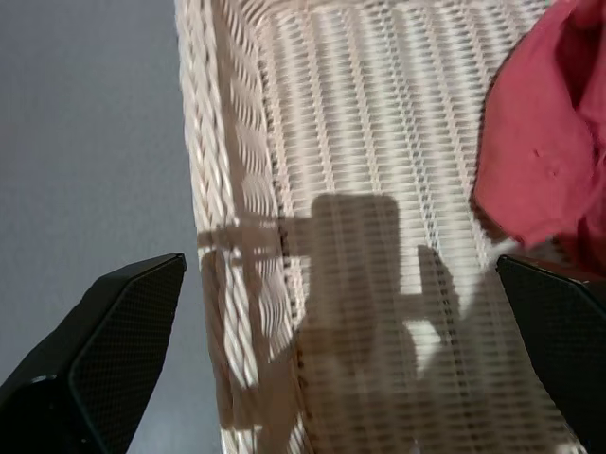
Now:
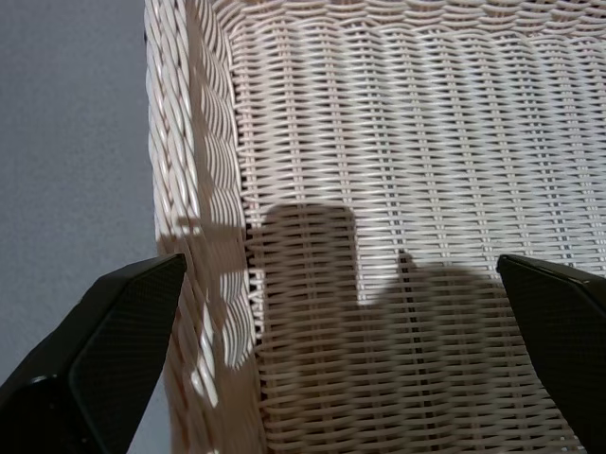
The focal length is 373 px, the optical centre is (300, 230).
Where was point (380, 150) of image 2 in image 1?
[407, 130]
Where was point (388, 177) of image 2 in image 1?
[416, 155]
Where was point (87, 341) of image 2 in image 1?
on the gripper
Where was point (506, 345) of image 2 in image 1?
hidden
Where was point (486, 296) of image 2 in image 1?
hidden
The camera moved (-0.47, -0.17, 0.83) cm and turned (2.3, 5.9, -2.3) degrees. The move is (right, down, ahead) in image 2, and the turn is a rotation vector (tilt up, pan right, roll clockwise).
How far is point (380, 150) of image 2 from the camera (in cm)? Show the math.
Match in image 1: (407, 130)
Lens distortion: small
Corrected for the turn = (407, 130) rotated by (-2.3, -5.9, 2.3) degrees = (369, 152)
Shift in x = 369 - 380 = -11 px
Pixels from centre = 369 - 300 = 69 px
Depth = (focal length × move right - pixels from centre × move ahead) / shift = (373 × (-0.47) - 69 × 0.83) / (-11) = (-175.31 - 57.27) / (-11) = -232.58 / (-11) = 21.1 cm
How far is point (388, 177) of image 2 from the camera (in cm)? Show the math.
Match in image 1: (416, 155)
Lens distortion: small
Corrected for the turn = (416, 155) rotated by (-2.3, -5.9, 2.3) degrees = (377, 176)
Shift in x = 377 - 388 = -11 px
Pixels from centre = 377 - 300 = 77 px
Depth = (focal length × move right - pixels from centre × move ahead) / shift = (373 × (-0.47) - 77 × 0.83) / (-11) = (-175.31 - 63.91) / (-11) = -239.22 / (-11) = 21.7 cm
